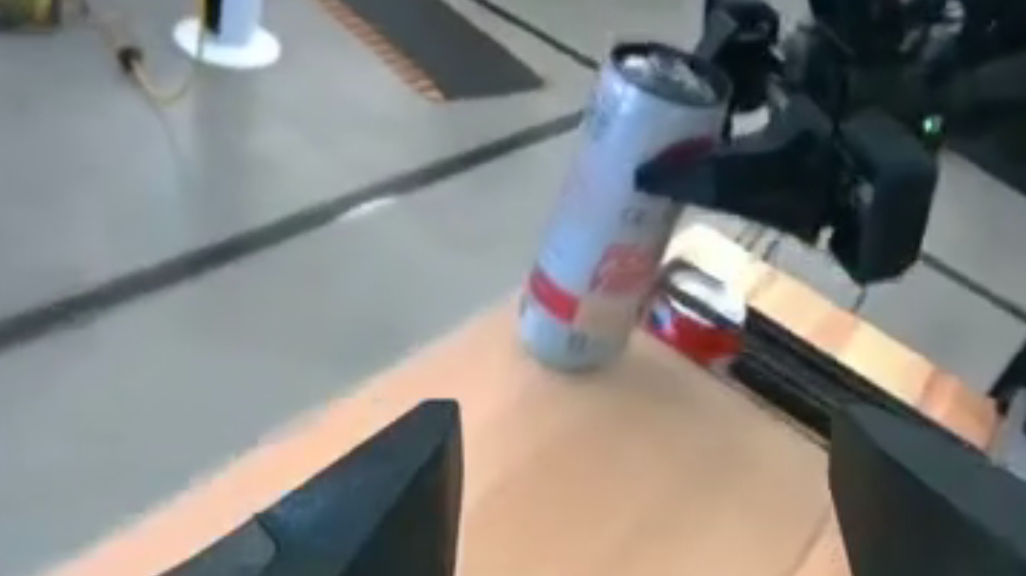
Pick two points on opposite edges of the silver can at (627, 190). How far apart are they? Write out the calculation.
Real size: about 15.8 cm
Edge pixels: (561, 367), (679, 53)
Size in the image = sqrt((679 - 561)^2 + (367 - 53)^2) = 335 px
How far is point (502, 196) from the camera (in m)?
2.438
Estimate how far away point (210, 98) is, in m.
2.430
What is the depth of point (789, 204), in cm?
38.9
